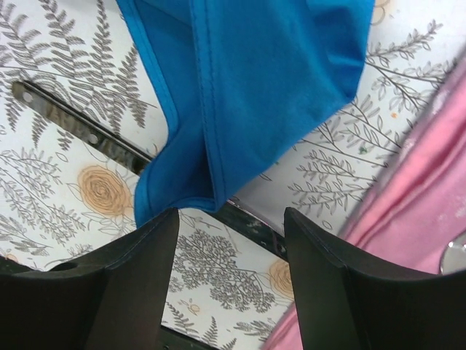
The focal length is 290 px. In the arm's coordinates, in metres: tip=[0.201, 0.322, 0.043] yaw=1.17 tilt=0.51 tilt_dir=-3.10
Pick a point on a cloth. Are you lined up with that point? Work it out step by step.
Cloth: pixel (246, 74)
Spot straight below the gripper: (242, 191)
Offset right in the picture ≈ 0.008 m
Offset up in the picture ≈ 0.069 m
Picture right, in the arm's axes = (cos(yaw), sin(yaw)) = (cos(1.17), sin(1.17)) = (0.390, 0.921)
Picture up, in the arm's axes = (-sin(yaw), cos(yaw)) = (-0.921, 0.390)
Move = offset right * picture right + offset up * picture up = 0.008 * (0.390, 0.921) + 0.069 * (-0.921, 0.390) = (-0.060, 0.034) m
Target = tip + move = (0.201, 0.322) + (-0.060, 0.034) = (0.141, 0.356) m
Distance to move = sqrt((-0.060)^2 + 0.034^2) = 0.069 m
Lined up (within 0.02 m)? 0.069 >= 0.02, so no
